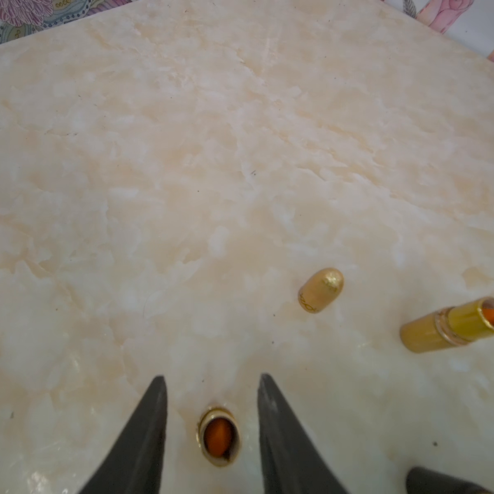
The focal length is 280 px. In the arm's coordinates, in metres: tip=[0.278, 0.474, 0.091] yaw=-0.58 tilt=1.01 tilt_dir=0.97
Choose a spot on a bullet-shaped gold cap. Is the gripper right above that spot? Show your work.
Bullet-shaped gold cap: at (323, 287)
Going straight down, the gripper lands at: (209, 403)
Gap right in the picture ≈ 0.066 m
Gap up in the picture ≈ 0.055 m
Picture right, in the arm's axes = (cos(yaw), sin(yaw)) = (cos(-0.58), sin(-0.58)) = (0.836, -0.548)
Picture up, in the arm's axes = (-sin(yaw), cos(yaw)) = (0.548, 0.836)
Move = gap right × picture right + gap up × picture up = 0.066 × (0.836, -0.548) + 0.055 × (0.548, 0.836) = (0.085, 0.010) m
New position = tip + move = (0.278, 0.474) + (0.085, 0.010) = (0.363, 0.484) m
Length of the move = √(0.085² + 0.010²) = 0.086 m
Lined up (within 0.02 m)? 0.086 ≥ 0.02, so no
